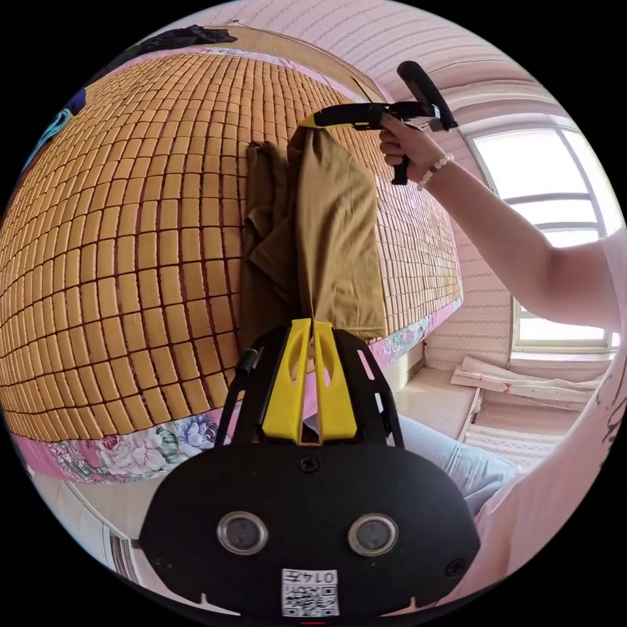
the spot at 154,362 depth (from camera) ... 155 mm
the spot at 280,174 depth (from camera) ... 219 mm
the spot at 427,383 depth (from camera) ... 1593 mm
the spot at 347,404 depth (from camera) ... 70 mm
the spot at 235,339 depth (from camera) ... 212 mm
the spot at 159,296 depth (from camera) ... 159 mm
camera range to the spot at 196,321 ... 185 mm
